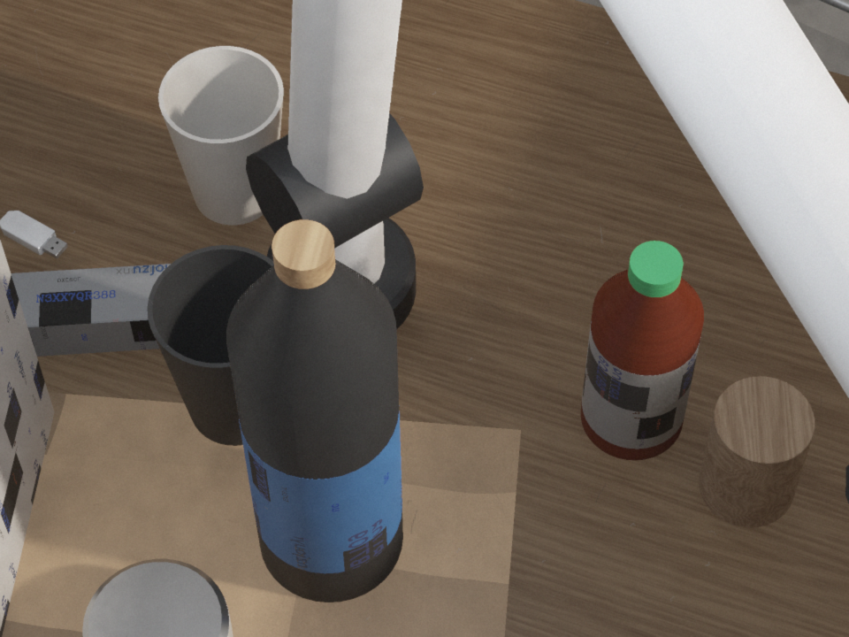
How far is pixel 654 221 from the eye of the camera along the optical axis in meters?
1.37

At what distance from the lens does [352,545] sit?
3.795 feet

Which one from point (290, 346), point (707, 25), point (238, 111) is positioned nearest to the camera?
point (707, 25)

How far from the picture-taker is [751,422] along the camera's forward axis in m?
1.19

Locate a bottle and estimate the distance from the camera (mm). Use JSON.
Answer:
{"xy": [319, 418], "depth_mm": 1030}

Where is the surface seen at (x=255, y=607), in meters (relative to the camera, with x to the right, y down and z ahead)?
(-0.102, 0.173, 1.213)

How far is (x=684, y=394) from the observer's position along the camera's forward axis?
1225 mm

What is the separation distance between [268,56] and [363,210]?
279 mm

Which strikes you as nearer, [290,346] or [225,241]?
[290,346]

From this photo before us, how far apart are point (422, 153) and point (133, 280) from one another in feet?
0.75

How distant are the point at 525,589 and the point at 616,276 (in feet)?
0.65

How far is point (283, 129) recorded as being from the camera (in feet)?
4.63

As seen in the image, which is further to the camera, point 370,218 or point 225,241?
point 225,241

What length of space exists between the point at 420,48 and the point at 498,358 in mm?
267

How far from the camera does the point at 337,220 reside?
3.942 feet

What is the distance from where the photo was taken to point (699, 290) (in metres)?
1.34

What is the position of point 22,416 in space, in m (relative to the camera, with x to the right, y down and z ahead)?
(-0.240, 0.058, 1.207)

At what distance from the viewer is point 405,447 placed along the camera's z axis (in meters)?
1.27
